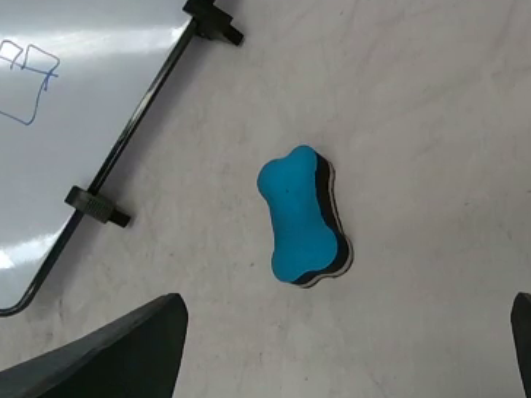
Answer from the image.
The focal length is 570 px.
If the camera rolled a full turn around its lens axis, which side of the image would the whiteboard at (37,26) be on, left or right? left
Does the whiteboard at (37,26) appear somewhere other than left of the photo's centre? no
